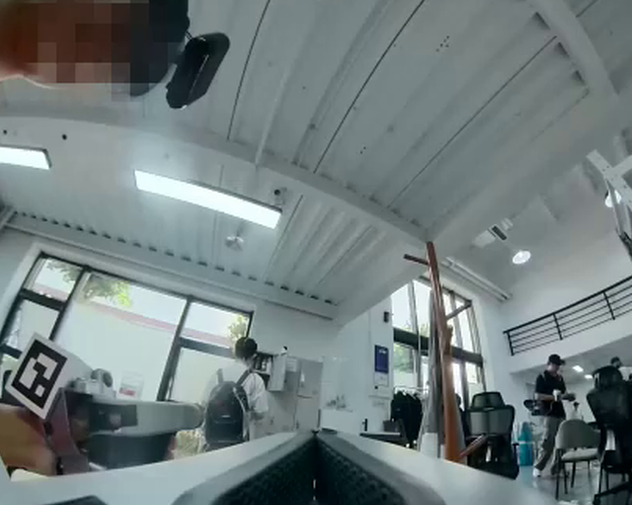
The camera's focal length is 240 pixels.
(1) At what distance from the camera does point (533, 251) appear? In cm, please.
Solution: 501.4 cm.
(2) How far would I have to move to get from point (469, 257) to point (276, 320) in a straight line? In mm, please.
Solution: 5196 mm.
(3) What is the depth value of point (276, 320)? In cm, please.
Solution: 309.3 cm.
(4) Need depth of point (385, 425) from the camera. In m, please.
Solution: 2.747 m.
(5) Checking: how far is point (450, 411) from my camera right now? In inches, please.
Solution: 18.1 in.
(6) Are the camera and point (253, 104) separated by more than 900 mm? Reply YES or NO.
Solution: YES.
